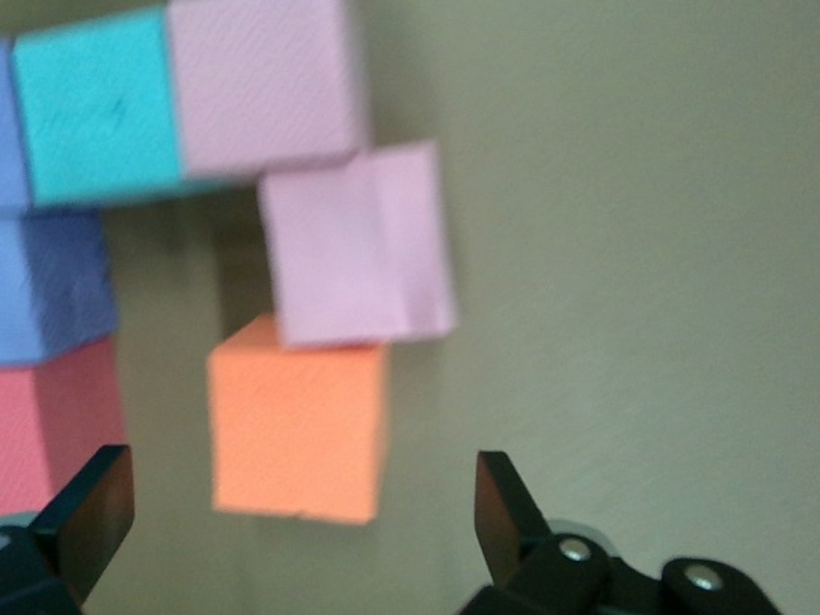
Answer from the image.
After turning the image 90 degrees counterclockwise, is the light blue block seen at <97, 103> below or above the orange block seen at <300, 412>? Answer: below
Reading this photo left to right like a line of text, which comes first, the orange block seen at <300, 412> or the red block seen at <8, 442>? Answer: the red block
If the gripper's shell got scuffed by the light blue block seen at <97, 103>, which side, right or left in the camera's view, would the scuff most likely be on? Answer: left
Suppose you tipped the photo onto its side so its top edge faced right. Which of the orange block seen at <300, 412> or the light blue block seen at <97, 103> would sit nearer the left edge? Answer: the orange block
Scanning sideways across the image, starting from which edge, right or left, would the red block seen at <8, 442> turn up sooner? Answer: left
